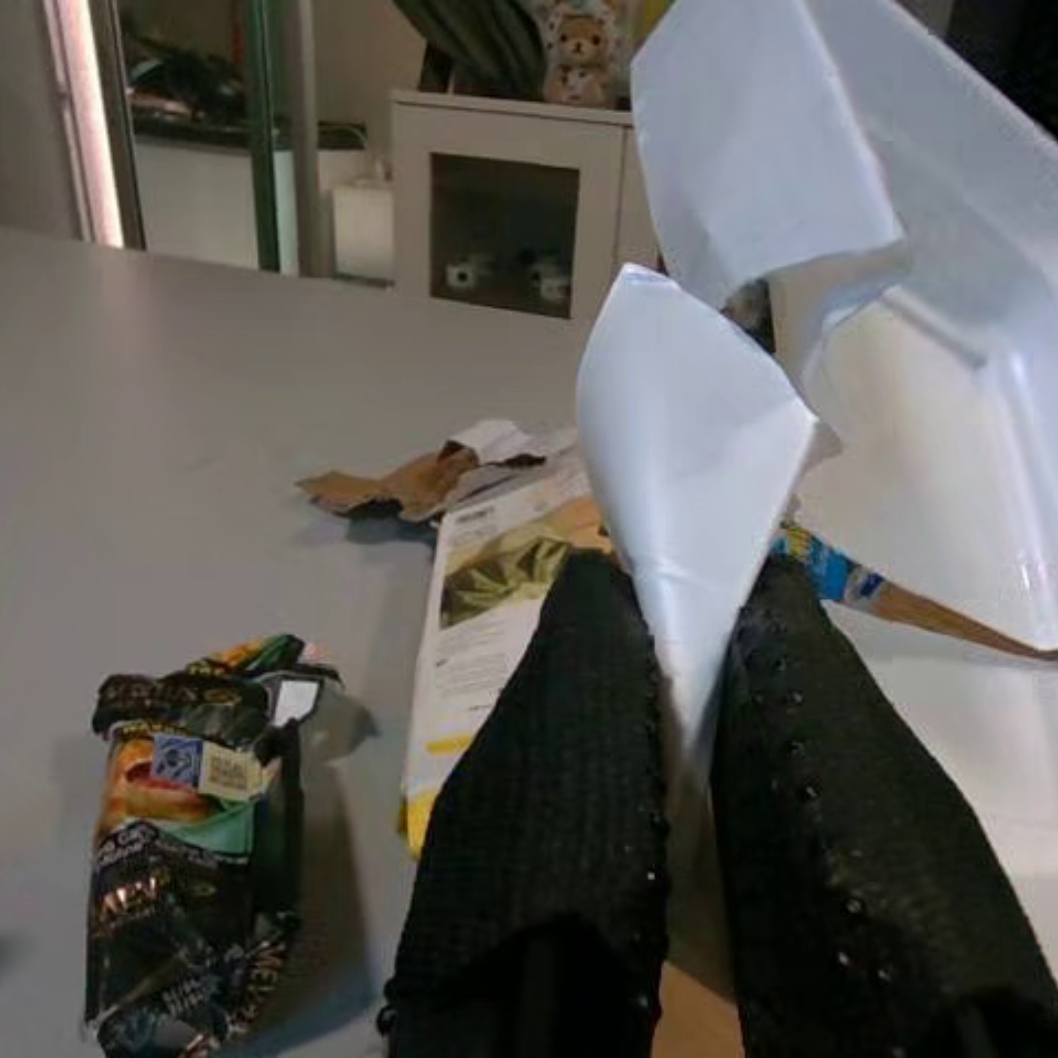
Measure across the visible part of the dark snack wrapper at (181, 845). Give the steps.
Physical size ~ 4.5 cm
Edge pixels: (94, 843), (301, 849)
Size in pixels = sqrt((301 - 94)**2 + (849 - 843)**2) = 207 px
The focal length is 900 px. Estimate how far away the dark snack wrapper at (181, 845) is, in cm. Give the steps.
Distance from the camera = focal length * physical size / size in pixels = 900 * 4.5 / 207 = 19.6 cm
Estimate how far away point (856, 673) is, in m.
0.070
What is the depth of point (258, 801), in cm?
23.0
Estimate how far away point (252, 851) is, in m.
0.213
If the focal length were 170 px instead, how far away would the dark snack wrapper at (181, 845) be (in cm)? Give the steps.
Distance from the camera = focal length * physical size / size in pixels = 170 * 4.5 / 207 = 3.7 cm
